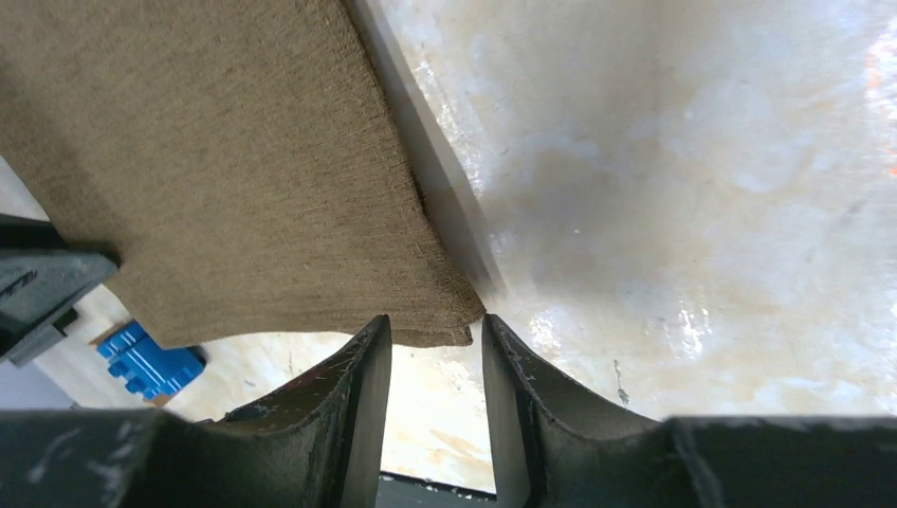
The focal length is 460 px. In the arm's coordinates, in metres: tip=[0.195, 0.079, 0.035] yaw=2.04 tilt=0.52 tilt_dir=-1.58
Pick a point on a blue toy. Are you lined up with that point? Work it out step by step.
Blue toy: at (157, 369)
Where the gripper would land: (459, 289)
Gap right in the picture ≈ -0.213 m
Gap up in the picture ≈ -0.141 m
Picture right, in the arm's axes = (cos(yaw), sin(yaw)) = (cos(2.04), sin(2.04)) = (-0.452, 0.892)
Picture up, in the arm's axes = (-sin(yaw), cos(yaw)) = (-0.892, -0.452)
Move = gap right · picture right + gap up · picture up = -0.213 · (-0.452, 0.892) + (-0.141) · (-0.892, -0.452) = (0.222, -0.126) m
New position = tip + move = (0.195, 0.079) + (0.222, -0.126) = (0.417, -0.047) m
Length of the move = √(0.222² + (-0.126)²) = 0.255 m
Lined up (within 0.02 m)? 0.255 ≥ 0.02, so no
